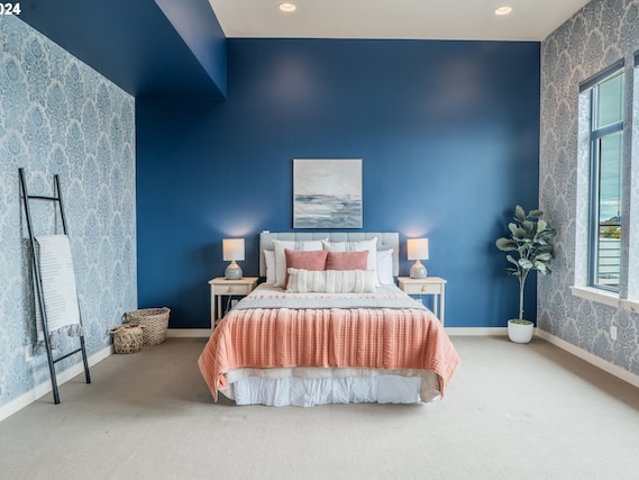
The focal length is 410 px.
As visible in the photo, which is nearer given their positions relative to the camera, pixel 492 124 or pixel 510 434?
pixel 510 434

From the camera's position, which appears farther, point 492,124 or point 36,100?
point 492,124

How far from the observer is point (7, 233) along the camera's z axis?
2877mm

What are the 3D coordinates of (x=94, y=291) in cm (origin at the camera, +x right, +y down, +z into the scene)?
(-215, 50, 403)

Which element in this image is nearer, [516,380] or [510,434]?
[510,434]

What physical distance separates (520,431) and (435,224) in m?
2.72

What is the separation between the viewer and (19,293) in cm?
298

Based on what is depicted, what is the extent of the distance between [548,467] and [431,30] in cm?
427

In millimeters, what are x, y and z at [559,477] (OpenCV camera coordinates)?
(1220, 1202, 2072)

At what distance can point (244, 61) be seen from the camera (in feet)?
15.7

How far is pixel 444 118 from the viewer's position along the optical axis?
15.9 feet

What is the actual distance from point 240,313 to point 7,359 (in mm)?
1573

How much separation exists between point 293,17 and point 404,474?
4153 mm

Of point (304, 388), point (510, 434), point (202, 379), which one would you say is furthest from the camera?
point (202, 379)

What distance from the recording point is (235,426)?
2.65m

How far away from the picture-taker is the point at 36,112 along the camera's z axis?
3.19 metres

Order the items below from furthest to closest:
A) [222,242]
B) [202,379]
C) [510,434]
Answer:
1. [222,242]
2. [202,379]
3. [510,434]

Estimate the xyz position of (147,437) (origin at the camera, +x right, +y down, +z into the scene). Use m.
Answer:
(-1.03, 1.19, 2.52)

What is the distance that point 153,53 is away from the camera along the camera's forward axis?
348 centimetres

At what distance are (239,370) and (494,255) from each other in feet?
11.1

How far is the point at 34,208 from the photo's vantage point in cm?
317

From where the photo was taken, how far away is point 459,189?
15.9 feet

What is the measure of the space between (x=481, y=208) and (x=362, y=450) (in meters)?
3.41
